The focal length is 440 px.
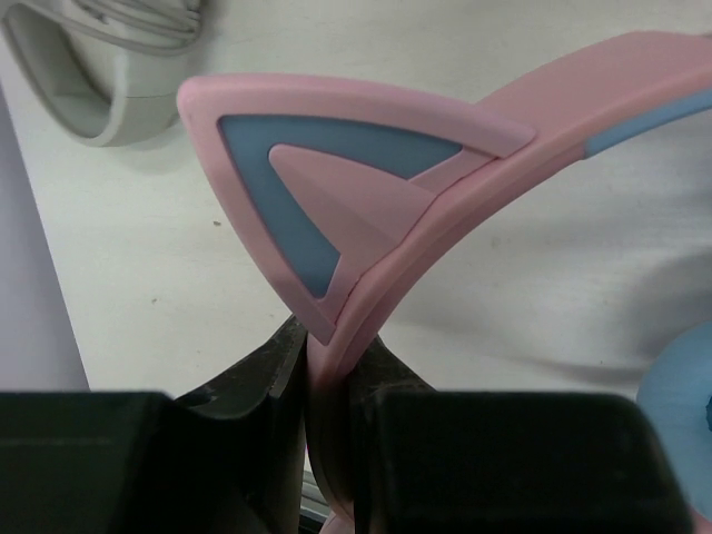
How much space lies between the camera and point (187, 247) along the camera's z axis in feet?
1.147

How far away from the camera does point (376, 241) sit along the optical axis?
7.9 cm

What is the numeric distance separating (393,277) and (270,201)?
26 millimetres

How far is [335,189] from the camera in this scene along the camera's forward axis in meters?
0.074

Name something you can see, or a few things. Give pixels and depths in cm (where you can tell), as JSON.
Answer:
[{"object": "grey-white band", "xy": [101, 78]}, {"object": "pointed cat ear", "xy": [324, 189], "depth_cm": 7.4}]

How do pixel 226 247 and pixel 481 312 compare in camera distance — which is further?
pixel 226 247

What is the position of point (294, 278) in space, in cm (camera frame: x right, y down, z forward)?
(-1.0, 0.1, 8.3)

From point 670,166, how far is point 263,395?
0.656ft

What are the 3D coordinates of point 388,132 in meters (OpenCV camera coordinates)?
(0.006, -0.022, 0.069)

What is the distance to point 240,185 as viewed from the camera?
0.072 meters

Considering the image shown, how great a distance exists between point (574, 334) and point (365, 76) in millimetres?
177

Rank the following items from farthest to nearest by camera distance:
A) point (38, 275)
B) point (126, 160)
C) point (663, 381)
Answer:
point (38, 275)
point (126, 160)
point (663, 381)

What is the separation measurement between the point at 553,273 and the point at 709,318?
0.068 metres

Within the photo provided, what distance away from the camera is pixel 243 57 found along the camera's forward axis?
0.271m

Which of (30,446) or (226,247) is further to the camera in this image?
(226,247)

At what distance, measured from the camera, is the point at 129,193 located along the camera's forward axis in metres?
0.364

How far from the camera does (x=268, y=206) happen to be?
0.076 m

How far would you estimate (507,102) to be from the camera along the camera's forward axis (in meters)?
0.076
